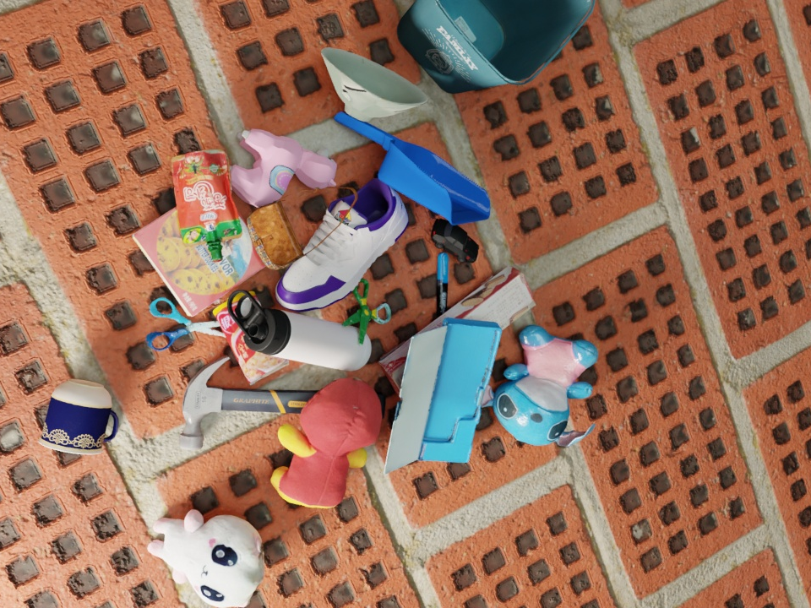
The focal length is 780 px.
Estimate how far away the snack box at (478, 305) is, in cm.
124.2
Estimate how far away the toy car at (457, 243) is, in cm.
123.1
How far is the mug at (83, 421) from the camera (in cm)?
108.2
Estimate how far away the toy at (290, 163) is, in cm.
113.6
